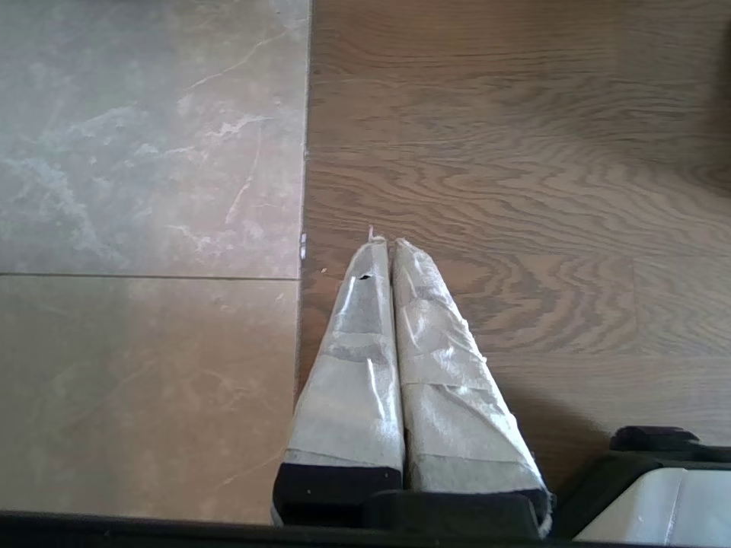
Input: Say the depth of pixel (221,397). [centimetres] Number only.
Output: 60.8
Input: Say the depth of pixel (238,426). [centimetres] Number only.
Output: 60.1
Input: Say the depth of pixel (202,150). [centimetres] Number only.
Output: 68.2
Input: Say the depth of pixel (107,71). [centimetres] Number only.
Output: 70.3
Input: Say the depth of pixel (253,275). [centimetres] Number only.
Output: 64.7
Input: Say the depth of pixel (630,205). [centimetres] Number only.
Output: 68.0
